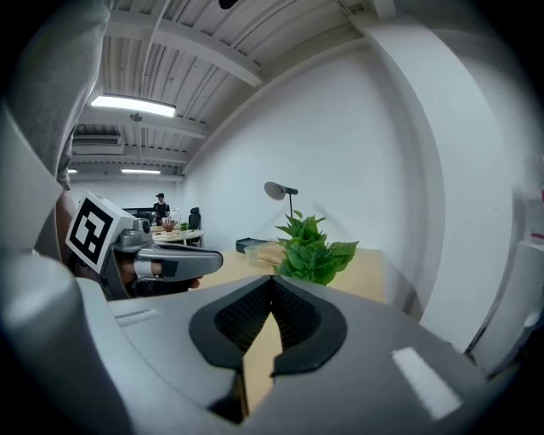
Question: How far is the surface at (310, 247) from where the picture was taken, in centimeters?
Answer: The surface at (310, 247) sits about 28.5 cm away.

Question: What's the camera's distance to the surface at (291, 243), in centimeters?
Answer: The surface at (291, 243) sits about 30.4 cm away.

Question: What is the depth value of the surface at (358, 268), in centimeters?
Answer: About 51.3 cm from the camera.

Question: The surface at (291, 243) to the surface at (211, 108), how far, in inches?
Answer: ~106.7 in

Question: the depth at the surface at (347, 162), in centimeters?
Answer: I'd say 80.5 cm.

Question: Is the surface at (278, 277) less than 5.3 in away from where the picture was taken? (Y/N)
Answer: Y

